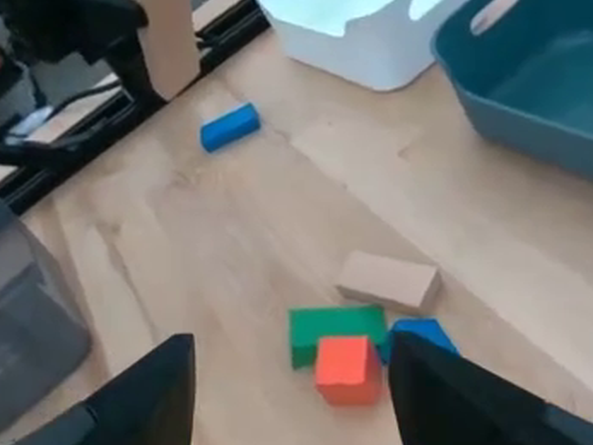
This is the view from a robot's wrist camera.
To drag the blue block at (240, 122) away from the green block at (339, 319), should I pull it rightward in the picture? Answer: no
In the horizontal range covered by the green block at (339, 319) and the blue block at (240, 122), is the blue block at (240, 122) at the left or right end? Answer: left
Would the blue block at (240, 122) need a longer hook than the green block at (339, 319) to pull it in to the camera? Answer: yes
